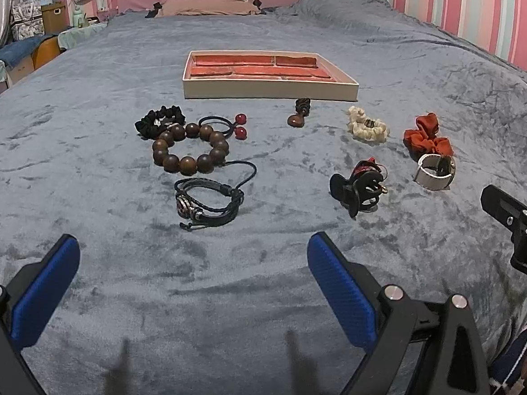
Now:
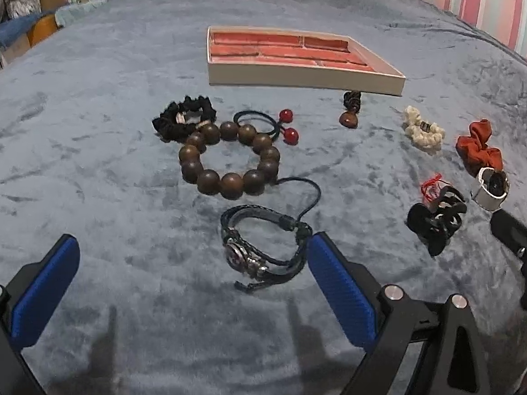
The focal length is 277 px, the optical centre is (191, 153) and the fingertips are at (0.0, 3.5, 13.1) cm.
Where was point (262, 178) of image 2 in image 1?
[210, 160]
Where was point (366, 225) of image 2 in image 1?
[291, 192]
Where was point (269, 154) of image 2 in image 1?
[219, 144]
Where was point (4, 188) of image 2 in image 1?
[21, 172]
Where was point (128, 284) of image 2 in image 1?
[107, 225]
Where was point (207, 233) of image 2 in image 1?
[166, 195]
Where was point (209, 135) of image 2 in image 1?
[176, 133]
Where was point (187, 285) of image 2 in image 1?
[147, 225]
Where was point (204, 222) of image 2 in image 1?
[165, 189]
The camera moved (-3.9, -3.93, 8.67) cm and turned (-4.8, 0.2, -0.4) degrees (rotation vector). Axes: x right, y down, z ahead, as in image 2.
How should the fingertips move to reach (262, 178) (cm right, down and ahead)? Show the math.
Same point in image 1: (210, 160)
Lens distortion: small
Corrected for the turn = (210, 160) rotated by (4.8, -0.2, 0.4) degrees = (209, 137)
Disparity in x = 209 − 262 = -53 px
Pixels from centre = 209 − 191 = 18 px
Depth = (focal length × move right − pixels from centre × move ahead) / disparity = (277 × (-3.9) − 18 × 8.67) / (-53) = (-1080.3 − 156.06) / (-53) = -1236.36 / (-53) = 23.3 cm
Right of the camera = (x − centre x) × depth / focal length = (262 − 191) × 23.3 / 277 = 6.0 cm
Down from the camera = (y − centre y) × depth / focal length = (178 − 153) × 23.3 / 277 = 2.1 cm
From the fingertips = (right, down, depth) − fingertips = (6.0, 2.1, 23.3) − (0.0, 3.5, 13.1) = (6.0, -1.4, 10.2) cm
Between the fingers? no
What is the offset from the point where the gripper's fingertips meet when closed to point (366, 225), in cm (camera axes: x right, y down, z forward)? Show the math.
Same point in image 1: (291, 192)
Lens distortion: too large to triangulate
Depth by eye ≈ 18.6 cm
Right of the camera ≈ 14.1 cm
Down from the camera ≈ 5.8 cm
From the fingertips = (right, down, depth) − fingertips = (14.1, 5.8, 18.6) − (0.0, 3.5, 13.1) = (14.1, 2.3, 5.5) cm
Between the fingers? no
